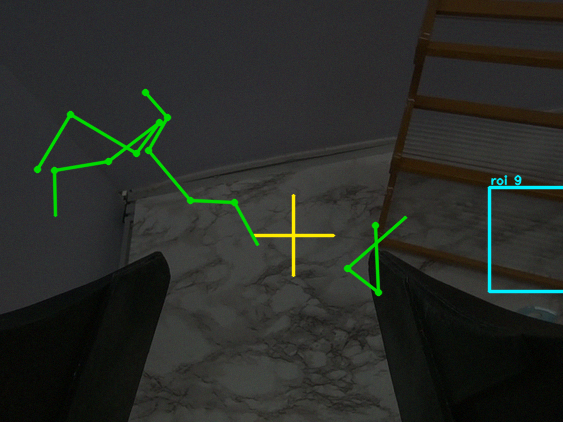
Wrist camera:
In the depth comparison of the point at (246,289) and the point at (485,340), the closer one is the point at (485,340).
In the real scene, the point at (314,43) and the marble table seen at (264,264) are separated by 14 in, point to point.
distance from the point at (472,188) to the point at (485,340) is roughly 24 in
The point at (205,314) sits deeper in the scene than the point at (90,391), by 17 in.
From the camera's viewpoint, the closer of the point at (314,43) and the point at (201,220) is the point at (314,43).
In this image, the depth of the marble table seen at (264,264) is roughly 22 in.
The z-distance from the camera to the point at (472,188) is 23 in.
